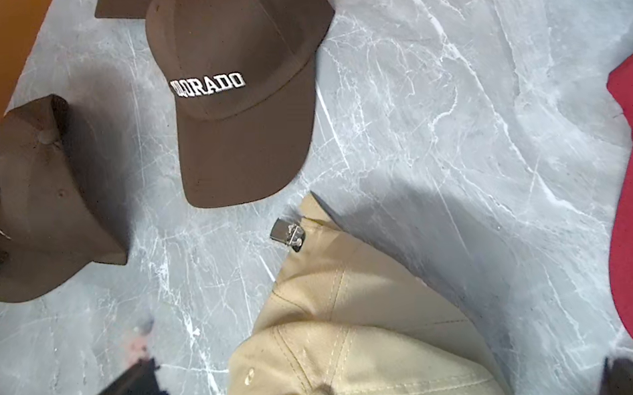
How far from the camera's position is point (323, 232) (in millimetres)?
388

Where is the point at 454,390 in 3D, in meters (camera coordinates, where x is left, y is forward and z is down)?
(-0.080, 0.262, 0.100)

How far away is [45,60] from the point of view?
62.6 centimetres

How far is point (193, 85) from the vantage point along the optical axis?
40.3cm

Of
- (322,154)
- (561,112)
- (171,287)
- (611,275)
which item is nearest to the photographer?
(611,275)

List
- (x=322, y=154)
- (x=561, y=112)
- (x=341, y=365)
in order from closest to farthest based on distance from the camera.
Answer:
(x=341, y=365) → (x=561, y=112) → (x=322, y=154)

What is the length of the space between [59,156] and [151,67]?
0.13 m

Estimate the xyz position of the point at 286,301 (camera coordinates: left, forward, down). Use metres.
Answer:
(0.018, 0.332, 0.065)

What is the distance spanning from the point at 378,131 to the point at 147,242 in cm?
27.0

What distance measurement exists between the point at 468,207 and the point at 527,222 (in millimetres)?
47

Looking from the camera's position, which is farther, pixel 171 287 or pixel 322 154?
pixel 171 287

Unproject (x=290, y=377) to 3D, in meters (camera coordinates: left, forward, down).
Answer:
(0.013, 0.285, 0.096)

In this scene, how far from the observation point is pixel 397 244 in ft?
1.26

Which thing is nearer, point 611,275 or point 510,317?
point 611,275

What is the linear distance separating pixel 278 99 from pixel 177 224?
0.17m

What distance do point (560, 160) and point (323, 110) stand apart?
215 mm

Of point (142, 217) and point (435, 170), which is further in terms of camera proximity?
point (142, 217)

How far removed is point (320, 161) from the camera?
16.76 inches

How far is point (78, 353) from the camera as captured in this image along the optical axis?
53.2 centimetres

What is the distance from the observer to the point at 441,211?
0.37m

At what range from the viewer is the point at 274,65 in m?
0.41

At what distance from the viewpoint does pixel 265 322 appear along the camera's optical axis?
0.35 meters

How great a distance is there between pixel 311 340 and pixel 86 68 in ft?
1.55
